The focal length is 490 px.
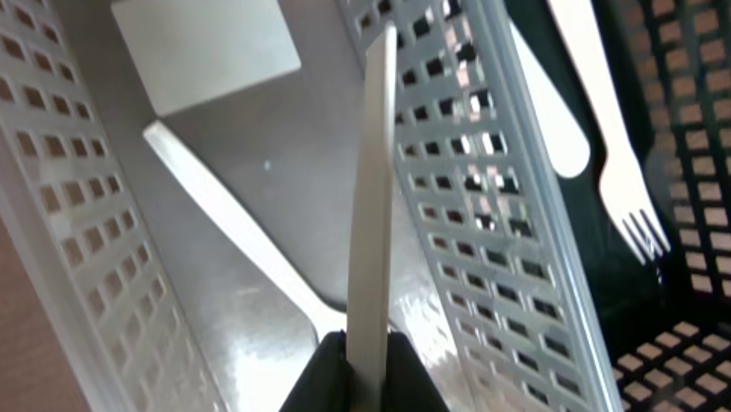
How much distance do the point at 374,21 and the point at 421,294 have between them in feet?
0.391

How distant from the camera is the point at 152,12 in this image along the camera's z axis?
182 millimetres

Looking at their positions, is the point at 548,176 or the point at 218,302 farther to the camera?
the point at 218,302

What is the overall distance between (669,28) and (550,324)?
15.0 centimetres

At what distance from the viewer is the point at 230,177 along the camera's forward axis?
19.6 centimetres

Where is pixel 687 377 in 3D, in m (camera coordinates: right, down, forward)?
(0.142, 0.076, 0.220)

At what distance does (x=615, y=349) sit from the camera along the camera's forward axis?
248mm

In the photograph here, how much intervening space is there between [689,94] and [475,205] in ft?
0.416

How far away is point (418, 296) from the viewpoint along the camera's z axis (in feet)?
0.736

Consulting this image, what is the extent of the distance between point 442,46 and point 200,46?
3.81 inches

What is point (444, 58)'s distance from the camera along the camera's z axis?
0.153 meters

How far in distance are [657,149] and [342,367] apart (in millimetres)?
228

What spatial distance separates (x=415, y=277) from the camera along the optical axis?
0.733 ft

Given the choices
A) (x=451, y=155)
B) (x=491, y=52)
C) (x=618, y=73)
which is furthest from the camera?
(x=618, y=73)

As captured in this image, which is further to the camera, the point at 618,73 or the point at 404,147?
the point at 618,73

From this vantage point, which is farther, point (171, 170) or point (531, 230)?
point (171, 170)

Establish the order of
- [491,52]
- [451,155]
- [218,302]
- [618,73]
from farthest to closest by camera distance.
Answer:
[618,73]
[218,302]
[451,155]
[491,52]

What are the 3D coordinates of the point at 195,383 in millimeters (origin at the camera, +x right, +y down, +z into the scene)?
(-63, 66, 184)

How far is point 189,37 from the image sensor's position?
187 millimetres

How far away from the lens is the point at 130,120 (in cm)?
18.4

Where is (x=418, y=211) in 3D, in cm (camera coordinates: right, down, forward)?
(2.3, 0.2, 21.2)

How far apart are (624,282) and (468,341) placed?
0.324 ft

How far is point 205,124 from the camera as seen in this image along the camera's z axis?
19.2cm
